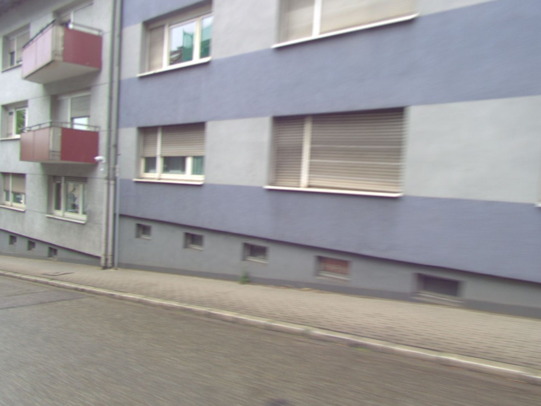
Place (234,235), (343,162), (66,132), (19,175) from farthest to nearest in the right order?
(19,175) > (66,132) > (234,235) > (343,162)

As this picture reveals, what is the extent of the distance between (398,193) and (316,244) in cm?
179

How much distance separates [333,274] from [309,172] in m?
1.97

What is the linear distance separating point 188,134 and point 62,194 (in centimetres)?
695

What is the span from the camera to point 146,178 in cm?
1178

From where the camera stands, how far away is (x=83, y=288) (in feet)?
32.0

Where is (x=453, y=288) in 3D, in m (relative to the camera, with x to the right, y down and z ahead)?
(2.84, 1.28, 6.20)

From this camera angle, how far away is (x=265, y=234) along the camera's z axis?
8503 millimetres

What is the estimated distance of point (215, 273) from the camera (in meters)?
9.58

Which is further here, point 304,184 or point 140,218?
point 140,218

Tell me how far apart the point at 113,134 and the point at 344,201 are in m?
7.95

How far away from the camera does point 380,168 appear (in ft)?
23.0

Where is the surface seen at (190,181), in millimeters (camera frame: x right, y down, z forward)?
(-1968, -523, 10489)

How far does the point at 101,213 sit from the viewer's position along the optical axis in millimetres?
12866

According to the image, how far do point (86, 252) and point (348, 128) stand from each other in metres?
9.75

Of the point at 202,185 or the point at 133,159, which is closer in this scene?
the point at 202,185

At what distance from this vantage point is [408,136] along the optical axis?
259 inches

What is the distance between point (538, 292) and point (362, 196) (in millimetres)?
2966

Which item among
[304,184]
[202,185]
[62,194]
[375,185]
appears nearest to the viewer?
[375,185]

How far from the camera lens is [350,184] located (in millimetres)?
7402

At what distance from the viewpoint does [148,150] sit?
1167 cm

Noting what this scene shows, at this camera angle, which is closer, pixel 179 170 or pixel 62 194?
pixel 179 170

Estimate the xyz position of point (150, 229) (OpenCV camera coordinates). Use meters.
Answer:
(-3.21, 0.70, 11.33)
